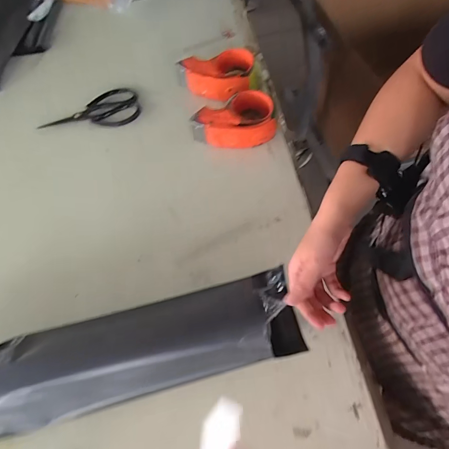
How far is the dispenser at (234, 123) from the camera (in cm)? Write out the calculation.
Opposite edges: (191, 120), (276, 120)
Actual span ~ 16.5 cm
Apparent span = 276 - 191 = 85 px
Focal length ~ 330 px
Depth = focal length * actual span / apparent span = 330 * 16.5 / 85 = 64.1 cm
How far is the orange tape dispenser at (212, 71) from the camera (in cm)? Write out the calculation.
Opposite edges: (179, 64), (254, 64)
Actual span ~ 16.0 cm
Apparent span = 254 - 179 = 75 px
Depth = focal length * actual span / apparent span = 330 * 16.0 / 75 = 70.4 cm
